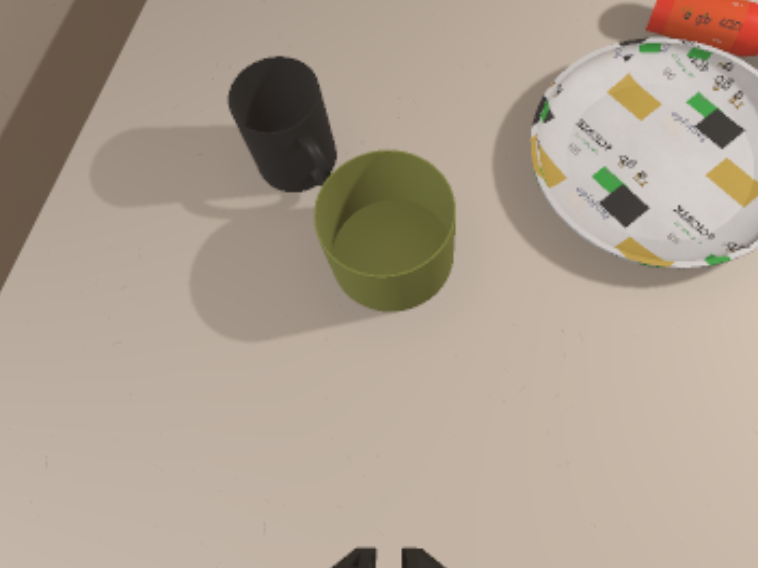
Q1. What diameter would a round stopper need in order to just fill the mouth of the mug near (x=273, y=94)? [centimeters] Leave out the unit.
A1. 7.2

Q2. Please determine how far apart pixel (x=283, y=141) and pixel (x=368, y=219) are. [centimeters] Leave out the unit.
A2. 10.4

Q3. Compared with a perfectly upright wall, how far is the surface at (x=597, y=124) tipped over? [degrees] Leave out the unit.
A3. 90

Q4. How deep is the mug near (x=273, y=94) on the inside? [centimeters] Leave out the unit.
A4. 9.2

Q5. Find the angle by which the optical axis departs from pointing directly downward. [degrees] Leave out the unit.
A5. 22

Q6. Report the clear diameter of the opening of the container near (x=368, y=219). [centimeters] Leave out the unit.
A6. 10.5

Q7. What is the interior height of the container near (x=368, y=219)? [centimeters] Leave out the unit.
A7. 7.7

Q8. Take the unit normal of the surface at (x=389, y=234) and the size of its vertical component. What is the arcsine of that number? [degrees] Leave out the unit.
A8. 90

